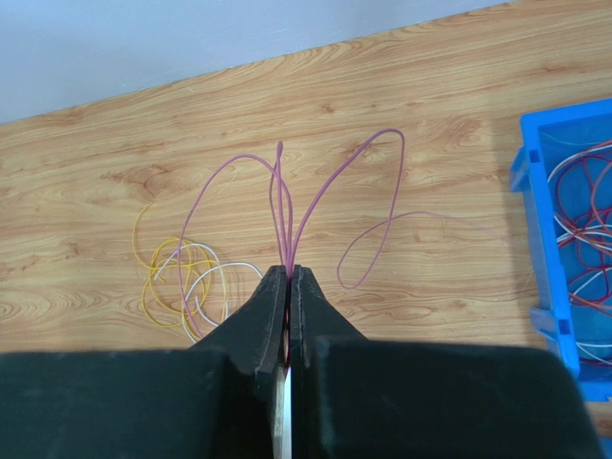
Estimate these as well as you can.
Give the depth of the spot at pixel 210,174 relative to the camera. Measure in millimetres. 564
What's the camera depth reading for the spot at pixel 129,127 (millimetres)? 621
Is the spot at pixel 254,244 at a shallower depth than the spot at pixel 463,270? No.
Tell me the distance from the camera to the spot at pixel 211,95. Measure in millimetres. 581
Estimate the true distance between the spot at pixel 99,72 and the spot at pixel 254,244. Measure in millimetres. 337
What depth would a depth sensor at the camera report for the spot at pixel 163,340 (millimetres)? 554
